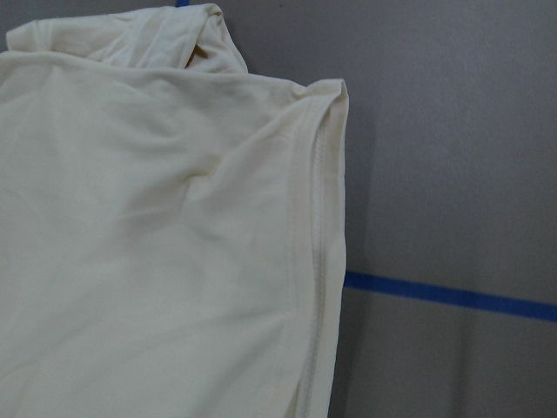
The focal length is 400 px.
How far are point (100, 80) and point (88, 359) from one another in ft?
0.617

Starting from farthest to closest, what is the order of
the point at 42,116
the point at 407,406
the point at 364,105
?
the point at 42,116
the point at 364,105
the point at 407,406

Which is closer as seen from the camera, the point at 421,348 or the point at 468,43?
the point at 421,348

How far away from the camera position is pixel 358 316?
0.802 feet

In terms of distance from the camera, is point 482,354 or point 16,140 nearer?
point 482,354

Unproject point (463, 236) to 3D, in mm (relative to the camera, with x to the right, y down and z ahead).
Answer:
(113, 18, 247)

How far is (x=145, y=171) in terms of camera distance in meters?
0.271

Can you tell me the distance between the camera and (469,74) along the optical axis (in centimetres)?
26.7

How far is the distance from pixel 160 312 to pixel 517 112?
0.260 metres

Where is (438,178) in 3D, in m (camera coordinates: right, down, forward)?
(0.101, -0.018, 0.255)

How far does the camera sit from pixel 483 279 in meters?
0.241

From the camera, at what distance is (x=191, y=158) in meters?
0.274

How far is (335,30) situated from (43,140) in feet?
0.730

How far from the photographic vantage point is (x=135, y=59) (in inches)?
11.19

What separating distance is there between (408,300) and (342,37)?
0.182 metres

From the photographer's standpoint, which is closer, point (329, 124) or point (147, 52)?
point (329, 124)

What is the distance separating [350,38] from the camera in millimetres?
280

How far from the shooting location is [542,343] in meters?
0.232

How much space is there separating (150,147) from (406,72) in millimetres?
181

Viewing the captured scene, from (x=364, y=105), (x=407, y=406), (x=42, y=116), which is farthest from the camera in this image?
(x=42, y=116)

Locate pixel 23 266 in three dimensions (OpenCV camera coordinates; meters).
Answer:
(-0.167, 0.039, 0.261)

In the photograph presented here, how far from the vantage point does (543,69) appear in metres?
0.262

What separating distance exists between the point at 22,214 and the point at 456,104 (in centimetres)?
29.8
